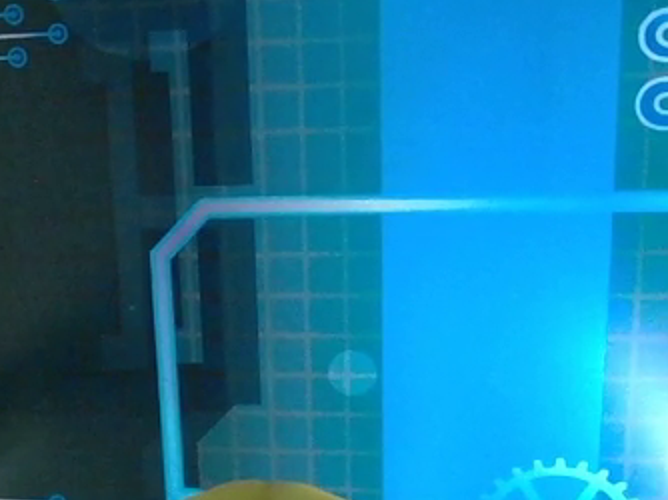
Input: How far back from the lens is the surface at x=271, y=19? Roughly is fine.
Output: Roughly 65cm
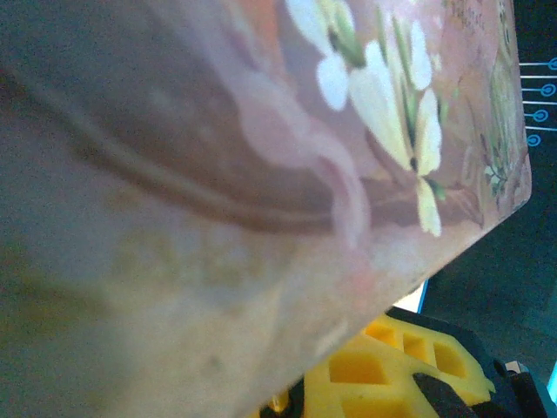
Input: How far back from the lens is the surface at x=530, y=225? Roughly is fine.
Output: Roughly 52cm
